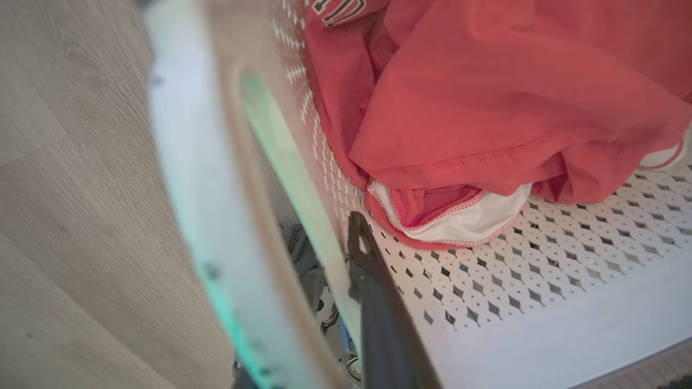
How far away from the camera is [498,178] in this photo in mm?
129

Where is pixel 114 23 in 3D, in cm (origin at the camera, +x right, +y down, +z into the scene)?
(-26.4, -18.6, 29.0)

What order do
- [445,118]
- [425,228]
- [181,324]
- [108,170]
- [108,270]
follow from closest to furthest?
[445,118]
[425,228]
[108,170]
[108,270]
[181,324]

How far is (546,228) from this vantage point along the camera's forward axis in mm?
164

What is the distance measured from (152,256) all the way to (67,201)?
0.139 m

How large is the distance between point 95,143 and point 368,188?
39.5 centimetres

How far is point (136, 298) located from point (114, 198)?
19.7 centimetres

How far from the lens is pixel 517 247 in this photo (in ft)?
0.529

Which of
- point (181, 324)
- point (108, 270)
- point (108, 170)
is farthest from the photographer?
point (181, 324)

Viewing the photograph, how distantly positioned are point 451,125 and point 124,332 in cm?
65.3

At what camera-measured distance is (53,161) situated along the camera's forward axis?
1.100ft

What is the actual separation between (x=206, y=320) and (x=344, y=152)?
52.3cm

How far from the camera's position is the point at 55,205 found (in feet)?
1.174

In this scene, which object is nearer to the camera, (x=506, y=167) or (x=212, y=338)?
(x=506, y=167)

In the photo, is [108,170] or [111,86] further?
[108,170]

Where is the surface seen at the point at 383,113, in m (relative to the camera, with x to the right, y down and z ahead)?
(0.017, -0.031, 0.115)

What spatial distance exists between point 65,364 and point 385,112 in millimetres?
788

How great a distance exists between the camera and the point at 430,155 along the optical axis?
12.5 centimetres

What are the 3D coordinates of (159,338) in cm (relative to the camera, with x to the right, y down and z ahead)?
(-35.6, 29.6, 49.2)

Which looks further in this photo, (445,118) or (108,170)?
(108,170)

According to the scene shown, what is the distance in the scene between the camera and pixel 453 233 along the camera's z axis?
153 millimetres

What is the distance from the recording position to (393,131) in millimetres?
118

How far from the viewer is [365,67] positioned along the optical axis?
0.425 ft
